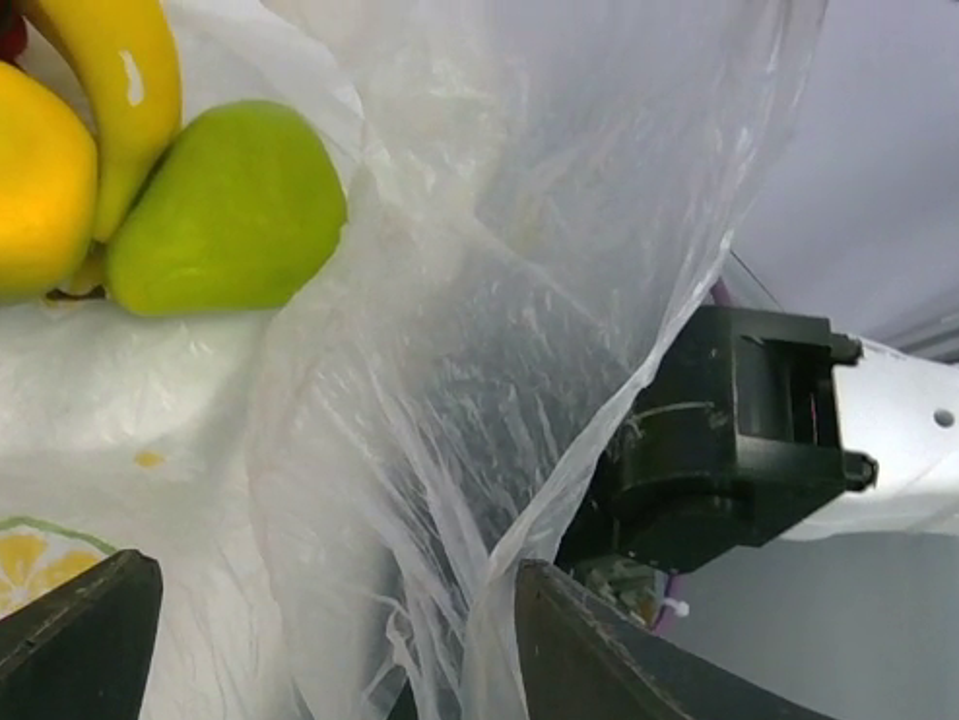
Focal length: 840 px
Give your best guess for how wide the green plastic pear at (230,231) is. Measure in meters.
0.064 m

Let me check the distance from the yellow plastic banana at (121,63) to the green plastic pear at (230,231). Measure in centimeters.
6.2 cm

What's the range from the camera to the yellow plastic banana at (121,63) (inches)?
10.5 in

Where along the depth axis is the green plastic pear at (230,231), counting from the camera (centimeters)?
29.1 cm

